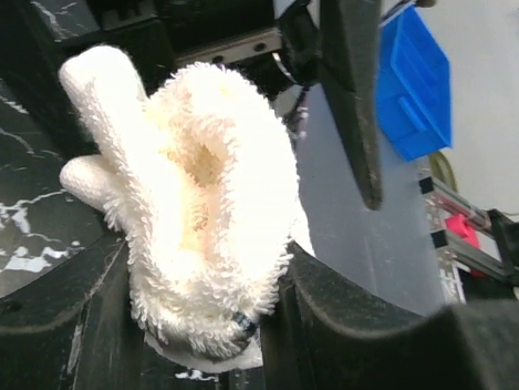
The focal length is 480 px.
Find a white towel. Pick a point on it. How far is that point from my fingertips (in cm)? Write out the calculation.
Where the fingertips would meet: pixel (201, 223), depth ≈ 14.9 cm
White towel: pixel (201, 193), depth ≈ 11.2 cm
Forward = object depth − fingertip depth = 11.2 − 14.9 = -3.7 cm
Right of the fingertips ≈ 0.1 cm
Down from the fingertips ≈ -1.2 cm
Straight-line distance = √(forward² + right² + down²) = √((-3.7)² + 0.1² + (-1.2)²) = 3.9 cm
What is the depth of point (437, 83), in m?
1.020
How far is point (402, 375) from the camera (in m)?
0.046
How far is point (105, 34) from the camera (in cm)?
18.5
